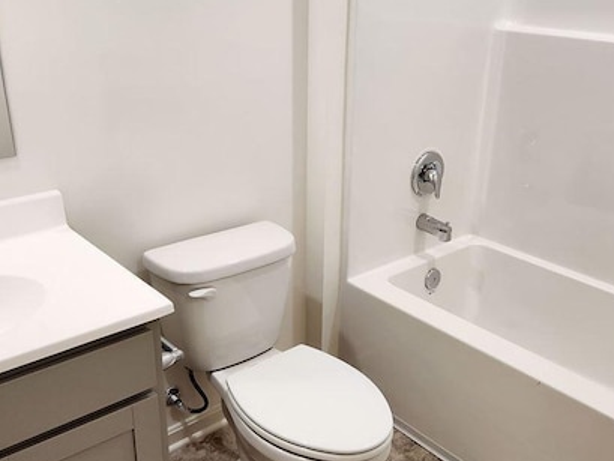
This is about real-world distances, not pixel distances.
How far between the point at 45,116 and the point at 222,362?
76 centimetres

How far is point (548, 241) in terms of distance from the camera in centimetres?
229

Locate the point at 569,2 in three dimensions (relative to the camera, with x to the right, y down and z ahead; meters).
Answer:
(0.84, -0.73, 2.11)

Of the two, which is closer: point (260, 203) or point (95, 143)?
point (95, 143)

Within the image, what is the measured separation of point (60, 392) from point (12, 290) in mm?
309

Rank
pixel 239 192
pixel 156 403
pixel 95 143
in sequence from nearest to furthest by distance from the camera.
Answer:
pixel 156 403, pixel 95 143, pixel 239 192

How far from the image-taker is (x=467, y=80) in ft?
7.36

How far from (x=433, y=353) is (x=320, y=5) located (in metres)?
1.02

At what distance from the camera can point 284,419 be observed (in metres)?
1.55

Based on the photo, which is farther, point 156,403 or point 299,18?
point 299,18

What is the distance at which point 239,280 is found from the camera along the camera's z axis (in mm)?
1727

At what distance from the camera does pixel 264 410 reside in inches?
62.2

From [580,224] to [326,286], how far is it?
873 millimetres

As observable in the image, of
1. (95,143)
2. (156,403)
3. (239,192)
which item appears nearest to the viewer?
(156,403)

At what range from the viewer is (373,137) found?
201 centimetres

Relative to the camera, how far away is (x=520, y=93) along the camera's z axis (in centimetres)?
226

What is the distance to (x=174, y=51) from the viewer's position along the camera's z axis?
5.48 ft

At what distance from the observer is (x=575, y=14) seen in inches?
82.7

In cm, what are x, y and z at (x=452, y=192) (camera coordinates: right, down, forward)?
(52, -13, 236)

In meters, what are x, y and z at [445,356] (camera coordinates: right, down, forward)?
(0.39, 0.36, 1.87)

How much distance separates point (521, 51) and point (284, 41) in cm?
87

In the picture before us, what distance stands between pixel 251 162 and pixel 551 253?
3.66ft

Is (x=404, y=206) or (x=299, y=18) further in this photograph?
(x=404, y=206)
